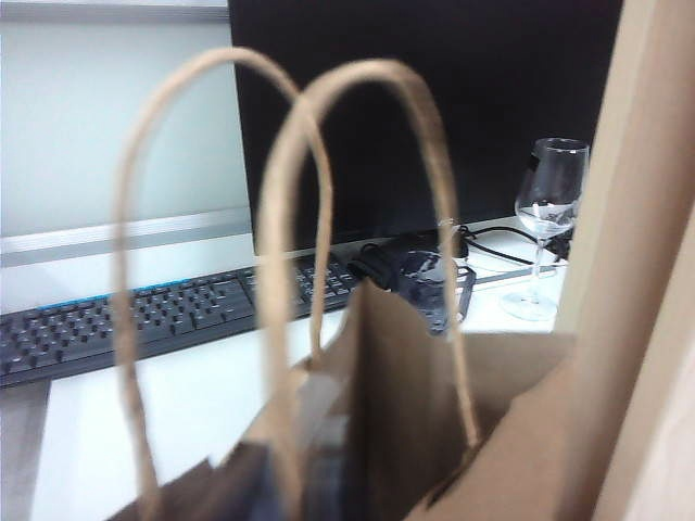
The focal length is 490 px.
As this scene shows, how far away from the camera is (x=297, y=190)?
1.961 ft

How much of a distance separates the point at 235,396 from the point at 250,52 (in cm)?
35.3

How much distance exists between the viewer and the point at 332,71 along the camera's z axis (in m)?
0.547

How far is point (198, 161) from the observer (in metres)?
0.648

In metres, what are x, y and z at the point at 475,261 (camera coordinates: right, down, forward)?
(0.188, -0.001, 0.785)

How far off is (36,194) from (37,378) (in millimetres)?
226

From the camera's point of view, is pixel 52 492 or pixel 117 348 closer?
pixel 52 492

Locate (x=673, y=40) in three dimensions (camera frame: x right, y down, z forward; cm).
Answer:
(11.9, -8.3, 18.5)

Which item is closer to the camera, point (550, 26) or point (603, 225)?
point (603, 225)

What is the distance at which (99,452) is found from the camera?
437 millimetres

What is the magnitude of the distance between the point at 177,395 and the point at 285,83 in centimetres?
34.5

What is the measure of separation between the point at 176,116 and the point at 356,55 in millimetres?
238

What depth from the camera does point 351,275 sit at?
686 mm

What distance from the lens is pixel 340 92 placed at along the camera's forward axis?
0.554 m

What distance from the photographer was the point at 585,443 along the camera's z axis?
244mm

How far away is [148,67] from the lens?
58.1cm

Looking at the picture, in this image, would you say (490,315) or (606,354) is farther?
(490,315)
